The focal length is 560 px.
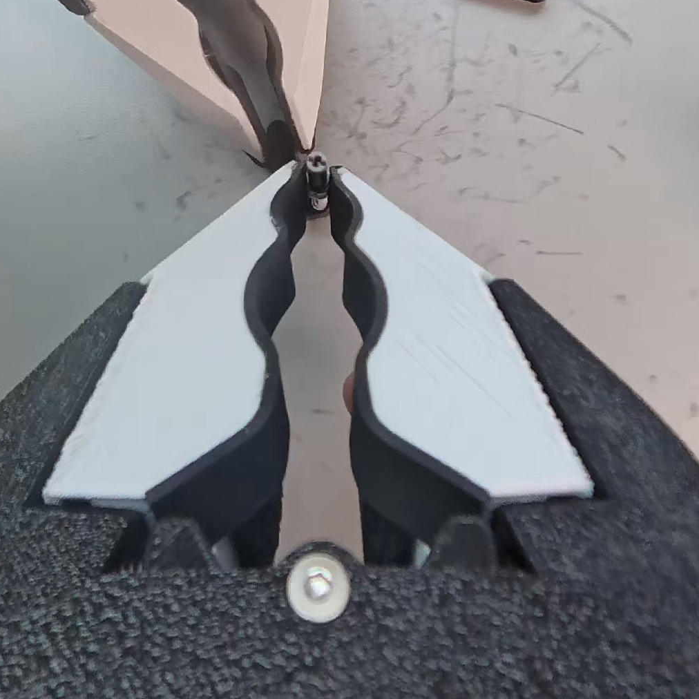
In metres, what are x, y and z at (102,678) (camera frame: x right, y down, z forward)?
(-0.021, 0.026, 0.052)

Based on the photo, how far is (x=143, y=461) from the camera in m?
0.07

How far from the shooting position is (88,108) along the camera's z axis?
169 mm

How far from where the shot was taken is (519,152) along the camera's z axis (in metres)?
0.17

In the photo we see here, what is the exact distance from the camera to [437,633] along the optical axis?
0.183 feet

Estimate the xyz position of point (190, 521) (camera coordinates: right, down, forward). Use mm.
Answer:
(-17, 17, 65)

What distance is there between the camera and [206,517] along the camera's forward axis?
7.4 centimetres

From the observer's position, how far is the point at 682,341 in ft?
0.55

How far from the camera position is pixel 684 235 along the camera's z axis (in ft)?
0.54

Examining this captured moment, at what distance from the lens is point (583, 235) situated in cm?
16.7

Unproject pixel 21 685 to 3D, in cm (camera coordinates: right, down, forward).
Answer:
(-2.7, 2.6, 5.1)

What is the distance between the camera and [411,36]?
162 millimetres
